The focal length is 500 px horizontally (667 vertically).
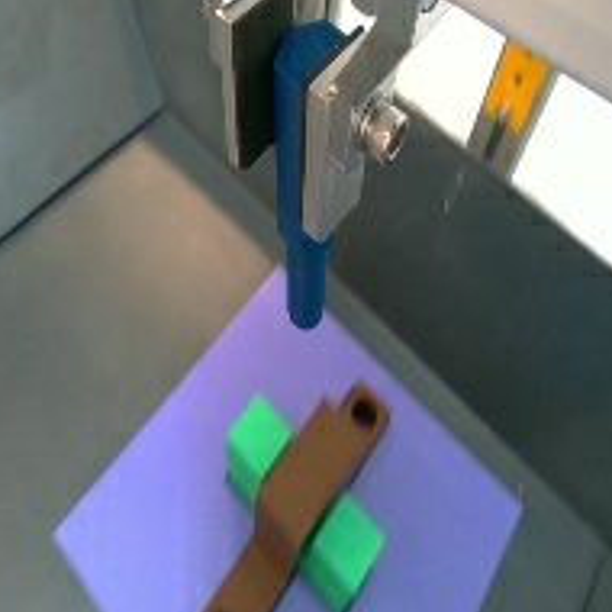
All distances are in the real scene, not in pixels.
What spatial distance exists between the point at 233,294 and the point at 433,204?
0.191m

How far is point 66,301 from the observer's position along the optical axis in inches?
17.81

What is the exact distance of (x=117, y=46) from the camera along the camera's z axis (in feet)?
1.741

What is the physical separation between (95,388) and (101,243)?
0.390ft

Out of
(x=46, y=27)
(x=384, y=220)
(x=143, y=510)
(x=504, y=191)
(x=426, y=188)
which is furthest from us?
(x=46, y=27)

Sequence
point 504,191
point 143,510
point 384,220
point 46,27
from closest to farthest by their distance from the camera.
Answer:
1. point 143,510
2. point 504,191
3. point 384,220
4. point 46,27

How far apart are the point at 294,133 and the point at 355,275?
352 millimetres

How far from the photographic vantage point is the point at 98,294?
1.506 ft

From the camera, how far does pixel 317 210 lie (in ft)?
0.452

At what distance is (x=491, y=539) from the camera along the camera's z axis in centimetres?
36.0

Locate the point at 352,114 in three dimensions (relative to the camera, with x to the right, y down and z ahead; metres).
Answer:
(0.010, -0.033, 0.114)

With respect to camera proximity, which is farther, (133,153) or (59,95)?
(133,153)

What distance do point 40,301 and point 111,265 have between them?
69 mm

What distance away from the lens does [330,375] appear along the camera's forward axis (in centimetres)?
39.7

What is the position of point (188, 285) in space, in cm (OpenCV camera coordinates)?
(-11.3, -1.5, 47.6)

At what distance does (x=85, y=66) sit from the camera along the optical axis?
20.06 inches

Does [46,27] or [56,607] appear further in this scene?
[46,27]

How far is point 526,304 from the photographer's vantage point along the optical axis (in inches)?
15.67

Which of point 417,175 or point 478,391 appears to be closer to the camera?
point 417,175

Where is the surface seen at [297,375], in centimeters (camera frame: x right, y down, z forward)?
(-0.7, 4.0, 39.3)

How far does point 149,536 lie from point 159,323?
0.540ft

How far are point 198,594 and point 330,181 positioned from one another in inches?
10.22

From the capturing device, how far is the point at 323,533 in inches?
11.56
